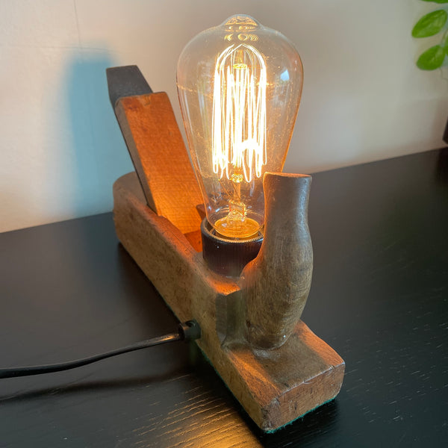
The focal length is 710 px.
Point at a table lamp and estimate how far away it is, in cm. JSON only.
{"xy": [239, 212], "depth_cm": 38.9}
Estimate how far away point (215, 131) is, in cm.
36.9
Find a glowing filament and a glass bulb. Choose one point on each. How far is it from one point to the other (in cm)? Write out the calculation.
Glowing filament: at (239, 113), depth ≈ 36.3 cm
Glass bulb: at (237, 116), depth ≈ 36.3 cm
Difference across the image ≈ 0.1 cm
Depth difference = 36.3 - 36.3 = 0.0 cm
Straight-line distance = √(difference across the image² + depth difference²) = √(0.1² + 0.0²) = 0.1 cm
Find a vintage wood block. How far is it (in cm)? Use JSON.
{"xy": [223, 316], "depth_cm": 34.7}
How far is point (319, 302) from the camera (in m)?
0.411
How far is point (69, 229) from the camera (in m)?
0.503
